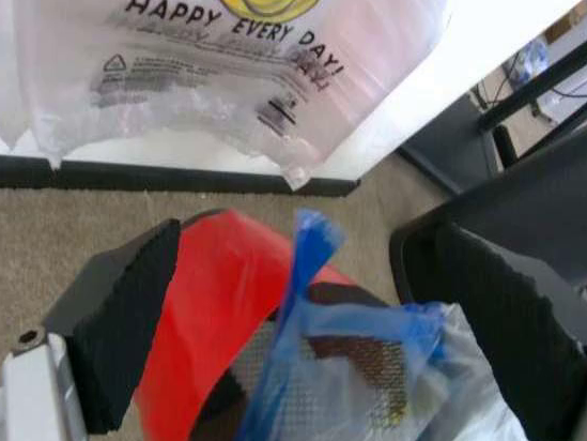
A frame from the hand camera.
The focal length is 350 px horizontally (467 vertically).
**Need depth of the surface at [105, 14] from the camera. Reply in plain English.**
Estimated at 23.5 cm.

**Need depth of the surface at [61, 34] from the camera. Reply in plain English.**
Estimated at 22.9 cm.

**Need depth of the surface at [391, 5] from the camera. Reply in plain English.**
Estimated at 31.7 cm.

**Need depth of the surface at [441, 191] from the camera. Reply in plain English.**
Estimated at 122.9 cm.

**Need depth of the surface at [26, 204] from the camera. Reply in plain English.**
Estimated at 44.0 cm.

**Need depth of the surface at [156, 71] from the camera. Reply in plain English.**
Estimated at 31.1 cm.

